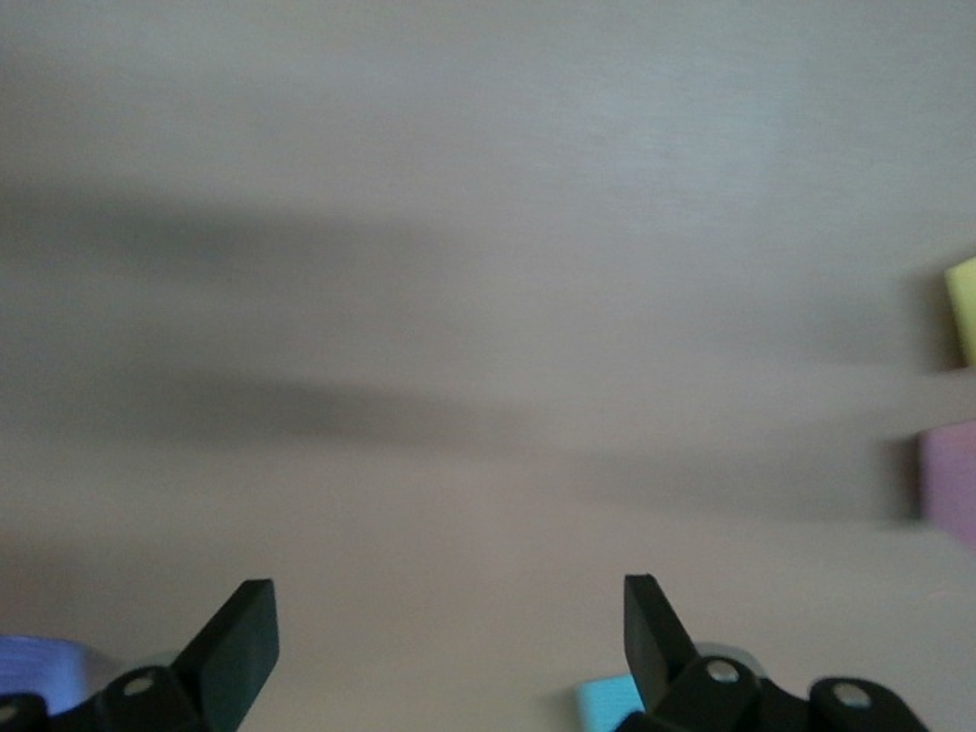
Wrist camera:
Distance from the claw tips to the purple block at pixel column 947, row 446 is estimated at 30.8 cm.
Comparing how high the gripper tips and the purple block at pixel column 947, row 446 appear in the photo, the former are lower.
